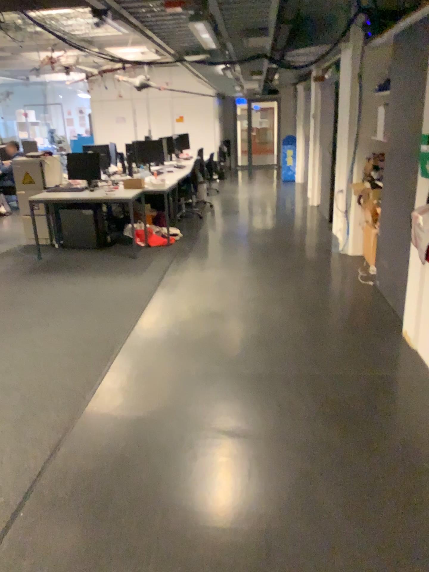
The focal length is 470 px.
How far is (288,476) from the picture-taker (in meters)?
2.05

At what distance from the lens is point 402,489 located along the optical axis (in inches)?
77.1

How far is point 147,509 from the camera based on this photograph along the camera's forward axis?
74.8 inches

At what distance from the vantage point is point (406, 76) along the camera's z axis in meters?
3.21

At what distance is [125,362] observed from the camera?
3.10m

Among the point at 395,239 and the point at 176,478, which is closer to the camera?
the point at 176,478

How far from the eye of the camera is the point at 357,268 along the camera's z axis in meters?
4.83

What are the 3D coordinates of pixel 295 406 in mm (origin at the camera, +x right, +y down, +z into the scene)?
(439, 685, 2549)

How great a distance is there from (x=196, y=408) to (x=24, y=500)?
37.2 inches

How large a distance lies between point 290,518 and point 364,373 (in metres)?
1.24

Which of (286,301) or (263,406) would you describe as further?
(286,301)

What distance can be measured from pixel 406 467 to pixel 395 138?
230 cm

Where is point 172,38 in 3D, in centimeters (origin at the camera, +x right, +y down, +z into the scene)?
(-36, -212, 414)

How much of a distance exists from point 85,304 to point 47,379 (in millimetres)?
1290

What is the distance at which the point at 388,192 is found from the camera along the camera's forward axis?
11.8ft

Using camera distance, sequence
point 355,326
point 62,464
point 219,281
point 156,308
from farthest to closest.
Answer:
point 219,281, point 156,308, point 355,326, point 62,464

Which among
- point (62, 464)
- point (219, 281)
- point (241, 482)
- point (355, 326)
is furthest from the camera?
point (219, 281)

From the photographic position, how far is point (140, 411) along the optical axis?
2570mm

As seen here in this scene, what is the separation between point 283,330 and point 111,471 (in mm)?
1729

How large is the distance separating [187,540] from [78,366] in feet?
5.15

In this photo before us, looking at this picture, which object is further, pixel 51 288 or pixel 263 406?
pixel 51 288

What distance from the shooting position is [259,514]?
1854mm

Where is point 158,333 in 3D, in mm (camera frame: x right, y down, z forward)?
(-408, 395, 3510)
